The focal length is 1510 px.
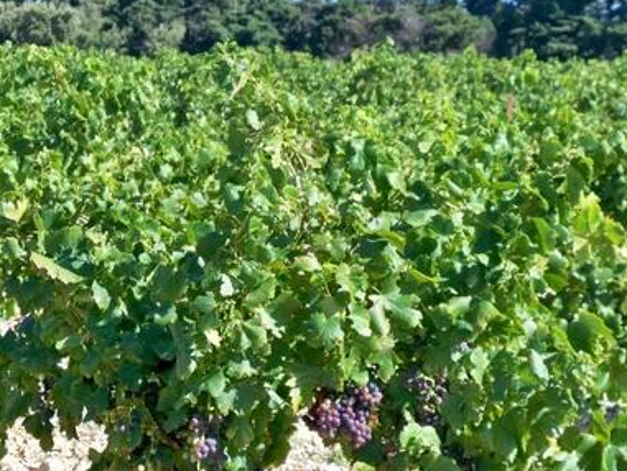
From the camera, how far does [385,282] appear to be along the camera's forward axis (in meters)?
3.44

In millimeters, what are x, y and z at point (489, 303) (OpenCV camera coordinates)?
(404, 156, 3453)

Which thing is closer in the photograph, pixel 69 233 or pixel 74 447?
pixel 69 233

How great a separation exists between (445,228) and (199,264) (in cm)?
58

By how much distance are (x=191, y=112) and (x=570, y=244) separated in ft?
24.3

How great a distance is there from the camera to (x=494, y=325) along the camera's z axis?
11.7 ft

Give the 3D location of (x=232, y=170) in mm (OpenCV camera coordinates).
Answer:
(-197, -159, 3721)

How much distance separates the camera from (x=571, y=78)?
1499 centimetres

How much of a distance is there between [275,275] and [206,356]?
247 mm

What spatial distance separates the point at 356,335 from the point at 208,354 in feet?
1.19

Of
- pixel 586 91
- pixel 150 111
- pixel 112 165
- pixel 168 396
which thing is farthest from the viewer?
pixel 586 91

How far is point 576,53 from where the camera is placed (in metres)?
50.9

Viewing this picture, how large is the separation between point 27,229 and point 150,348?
643mm

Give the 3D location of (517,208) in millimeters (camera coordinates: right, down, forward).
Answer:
(493, -65, 3650)

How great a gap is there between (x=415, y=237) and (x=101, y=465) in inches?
41.2

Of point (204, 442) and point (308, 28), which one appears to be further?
point (308, 28)

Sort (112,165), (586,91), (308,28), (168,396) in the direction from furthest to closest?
(308,28) > (586,91) > (112,165) > (168,396)

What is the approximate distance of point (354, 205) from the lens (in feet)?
11.6

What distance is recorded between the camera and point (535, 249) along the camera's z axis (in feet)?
11.7

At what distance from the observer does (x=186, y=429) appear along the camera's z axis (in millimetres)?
3682

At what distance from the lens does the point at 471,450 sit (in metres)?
3.67

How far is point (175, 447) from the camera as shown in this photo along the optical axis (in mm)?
3699
